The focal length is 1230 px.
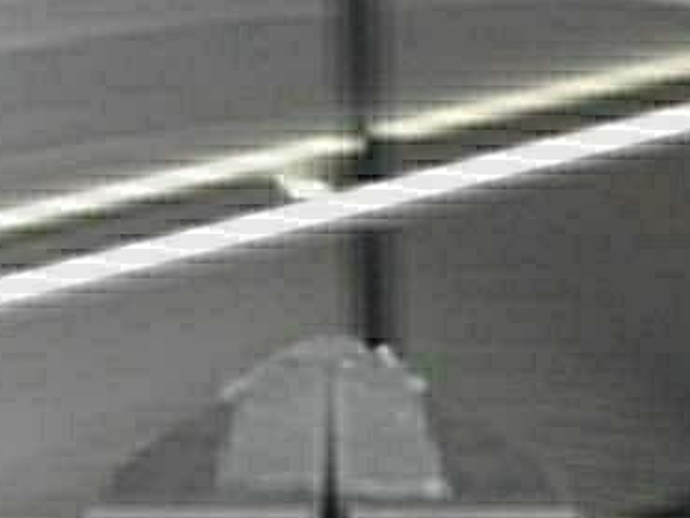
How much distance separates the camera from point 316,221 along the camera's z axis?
0.74 meters

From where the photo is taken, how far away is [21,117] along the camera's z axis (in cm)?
69.8

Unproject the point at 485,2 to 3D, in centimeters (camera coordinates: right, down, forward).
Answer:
(8.8, -16.1, 78.5)

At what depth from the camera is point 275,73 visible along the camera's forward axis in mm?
748

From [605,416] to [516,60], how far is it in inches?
14.03

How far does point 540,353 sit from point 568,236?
0.341 ft

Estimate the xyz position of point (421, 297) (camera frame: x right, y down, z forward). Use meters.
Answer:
(0.055, 0.028, 0.881)

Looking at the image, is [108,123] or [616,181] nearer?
[108,123]

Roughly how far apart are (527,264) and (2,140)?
39.3cm

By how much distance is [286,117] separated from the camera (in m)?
0.77

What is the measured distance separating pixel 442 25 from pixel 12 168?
277 mm

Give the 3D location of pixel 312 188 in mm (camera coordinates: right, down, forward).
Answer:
(-20, -44, 774)

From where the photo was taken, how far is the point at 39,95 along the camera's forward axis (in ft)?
2.29

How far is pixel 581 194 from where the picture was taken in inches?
35.18

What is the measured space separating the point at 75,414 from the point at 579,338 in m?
0.40

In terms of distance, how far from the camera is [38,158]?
0.71 m

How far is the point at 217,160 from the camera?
2.492 ft

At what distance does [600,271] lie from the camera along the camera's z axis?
941 millimetres

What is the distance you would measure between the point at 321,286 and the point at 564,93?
0.691 ft
